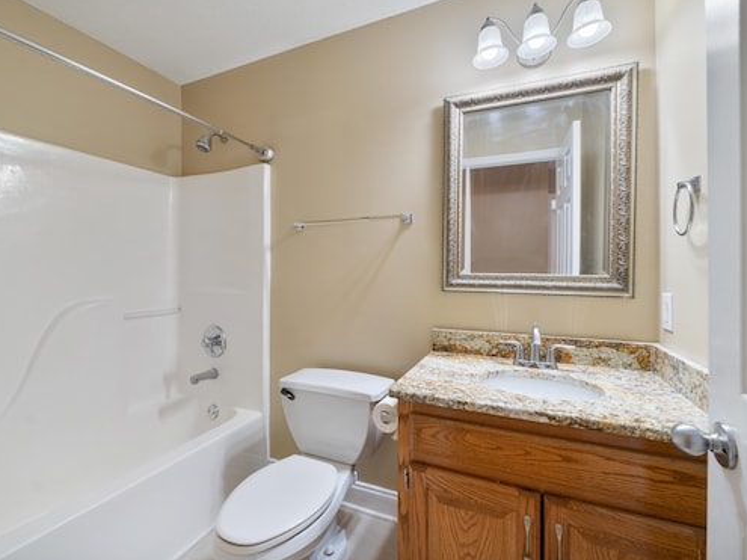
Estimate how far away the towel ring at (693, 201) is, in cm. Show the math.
Opposite edges: (693, 176), (681, 236)
Physical size ≈ 17.7 cm
Size in pixels = √((693 − 681)² + (236 − 176)²) = 61 px
Focal length ≈ 320 px
Distance = focal length × physical size / size in pixels = 320 × 17.7 / 61 = 92.9 cm
